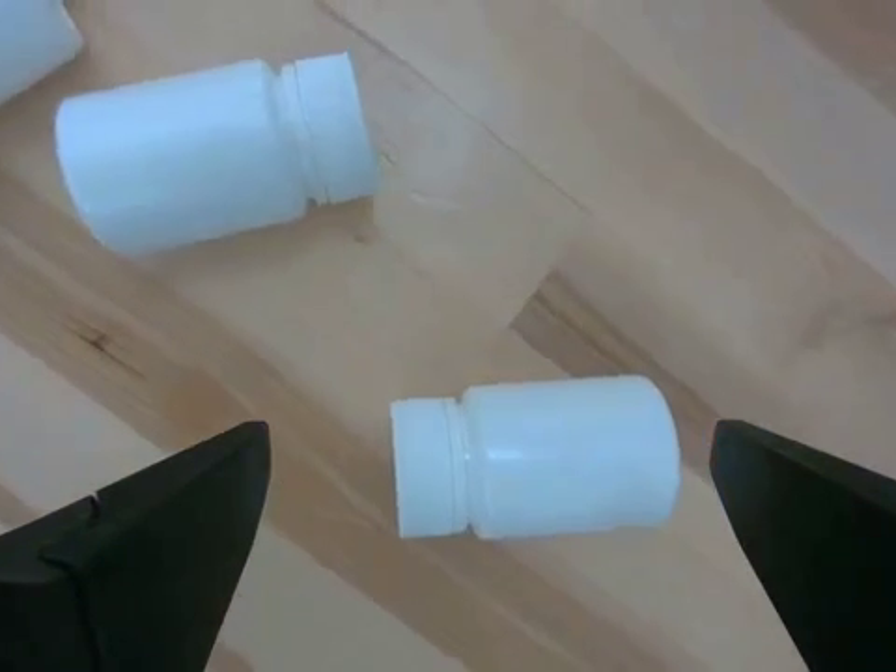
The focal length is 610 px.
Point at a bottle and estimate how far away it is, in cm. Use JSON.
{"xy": [538, 458], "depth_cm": 14.6}
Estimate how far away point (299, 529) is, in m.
0.178
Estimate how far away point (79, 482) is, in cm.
17.3
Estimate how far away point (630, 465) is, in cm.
14.6
